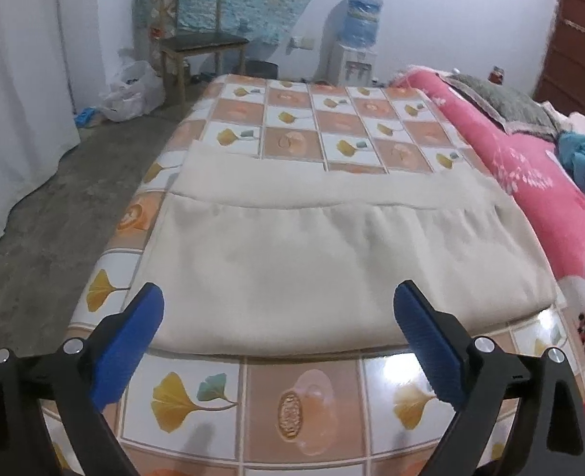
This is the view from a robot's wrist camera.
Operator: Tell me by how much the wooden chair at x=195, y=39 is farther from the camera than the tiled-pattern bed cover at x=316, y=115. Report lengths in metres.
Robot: approx. 0.691 meters
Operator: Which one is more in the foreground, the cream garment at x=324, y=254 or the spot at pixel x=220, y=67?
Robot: the cream garment at x=324, y=254
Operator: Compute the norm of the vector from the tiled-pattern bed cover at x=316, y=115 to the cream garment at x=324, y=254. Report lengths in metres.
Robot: approx. 0.376 meters
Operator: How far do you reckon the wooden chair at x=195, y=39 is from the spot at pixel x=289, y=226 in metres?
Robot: approx. 1.490 meters
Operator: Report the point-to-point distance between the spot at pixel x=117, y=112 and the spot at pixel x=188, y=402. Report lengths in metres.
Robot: approx. 1.583 meters
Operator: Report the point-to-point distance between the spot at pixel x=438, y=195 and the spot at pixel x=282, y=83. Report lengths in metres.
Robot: approx. 0.490 meters
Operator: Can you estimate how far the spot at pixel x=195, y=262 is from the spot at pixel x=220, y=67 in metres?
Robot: approx. 1.748 meters
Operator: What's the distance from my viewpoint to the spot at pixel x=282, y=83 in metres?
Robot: approx. 0.648 meters
